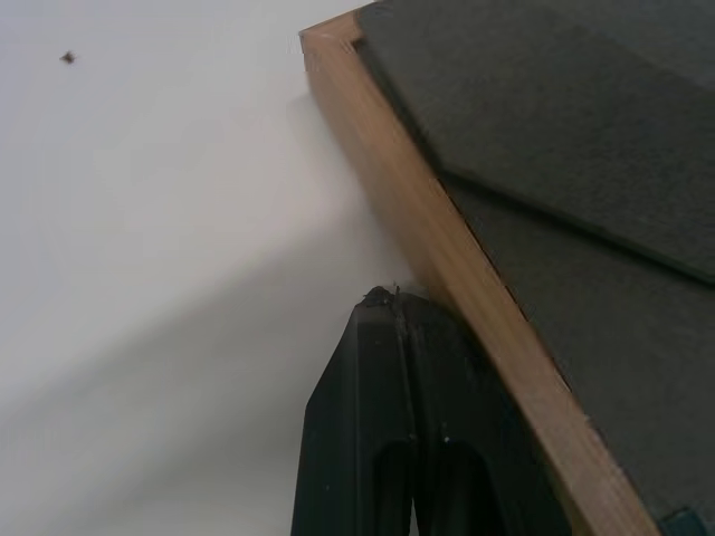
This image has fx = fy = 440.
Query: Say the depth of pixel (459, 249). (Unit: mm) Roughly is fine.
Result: 80
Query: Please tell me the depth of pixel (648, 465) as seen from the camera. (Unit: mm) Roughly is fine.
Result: 73
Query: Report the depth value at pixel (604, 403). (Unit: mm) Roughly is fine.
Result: 75
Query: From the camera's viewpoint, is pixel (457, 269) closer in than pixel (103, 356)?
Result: Yep.
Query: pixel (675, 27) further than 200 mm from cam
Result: Nope.
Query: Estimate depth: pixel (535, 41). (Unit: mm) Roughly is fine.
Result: 98
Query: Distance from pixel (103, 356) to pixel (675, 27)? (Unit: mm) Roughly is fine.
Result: 159
